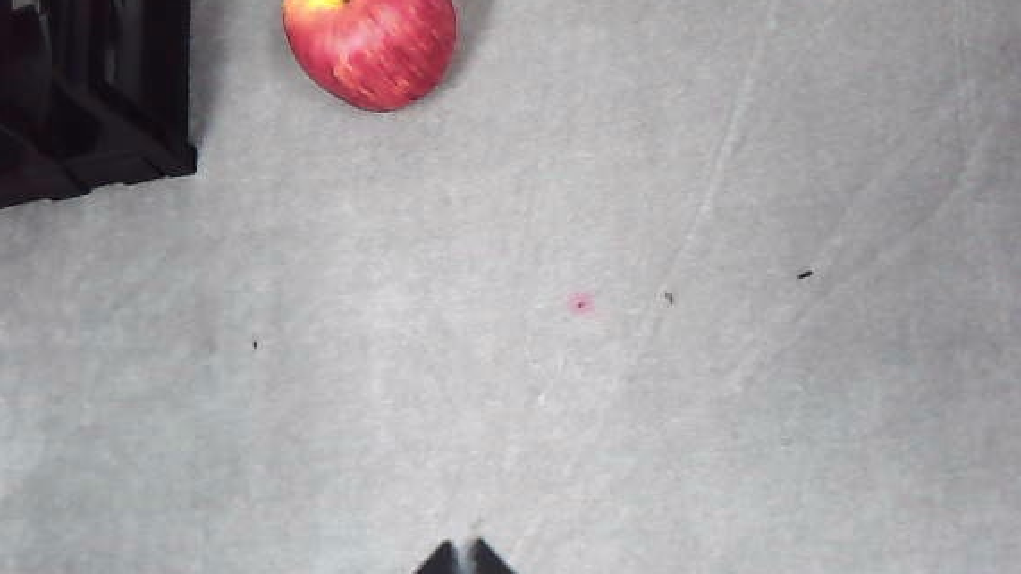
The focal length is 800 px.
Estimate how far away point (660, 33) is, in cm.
36.5
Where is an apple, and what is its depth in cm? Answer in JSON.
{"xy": [372, 38], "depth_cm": 34.3}
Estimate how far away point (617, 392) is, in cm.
34.4
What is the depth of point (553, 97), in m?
0.375
